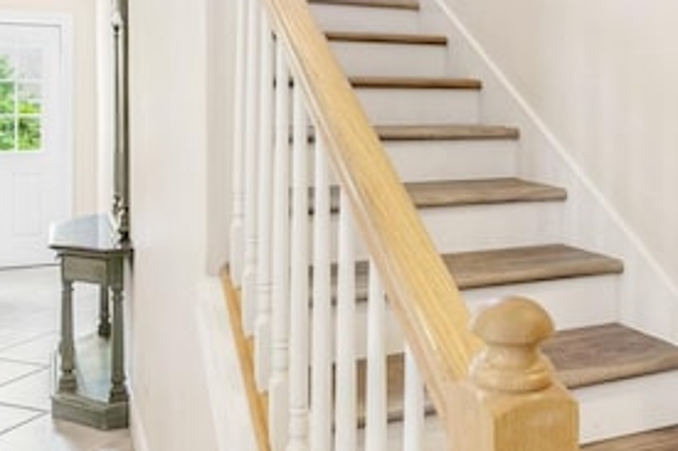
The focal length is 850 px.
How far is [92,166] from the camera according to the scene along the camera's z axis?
23.8 ft

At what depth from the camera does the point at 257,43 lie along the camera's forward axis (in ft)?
5.20

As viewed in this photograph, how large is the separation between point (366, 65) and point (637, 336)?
136 cm

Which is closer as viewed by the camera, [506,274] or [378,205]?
[378,205]

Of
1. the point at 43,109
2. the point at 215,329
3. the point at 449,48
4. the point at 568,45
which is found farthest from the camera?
the point at 43,109

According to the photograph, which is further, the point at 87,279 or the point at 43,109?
the point at 43,109

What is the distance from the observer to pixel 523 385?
27.3 inches

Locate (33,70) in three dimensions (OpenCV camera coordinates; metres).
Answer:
(-2.41, -1.26, 7.05)

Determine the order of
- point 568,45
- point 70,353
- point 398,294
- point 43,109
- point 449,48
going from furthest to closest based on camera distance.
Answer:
point 43,109 → point 70,353 → point 449,48 → point 568,45 → point 398,294

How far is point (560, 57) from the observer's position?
8.13ft

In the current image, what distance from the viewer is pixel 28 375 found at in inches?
174

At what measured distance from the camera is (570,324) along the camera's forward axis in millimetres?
2171

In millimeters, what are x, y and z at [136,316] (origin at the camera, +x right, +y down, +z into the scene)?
(-724, 317, 3322)

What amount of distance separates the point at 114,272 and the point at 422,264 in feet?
9.17

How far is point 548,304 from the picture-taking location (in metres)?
2.14

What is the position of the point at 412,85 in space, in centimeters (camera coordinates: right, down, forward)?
(24, -46, 274)

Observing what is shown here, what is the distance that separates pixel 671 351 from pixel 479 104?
119cm

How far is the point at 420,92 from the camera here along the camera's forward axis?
2.78 metres

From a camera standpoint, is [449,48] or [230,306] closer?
[230,306]

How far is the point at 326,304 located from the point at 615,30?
1425mm

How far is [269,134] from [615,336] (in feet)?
3.43

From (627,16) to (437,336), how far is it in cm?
165

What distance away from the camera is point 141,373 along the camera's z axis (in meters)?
3.21
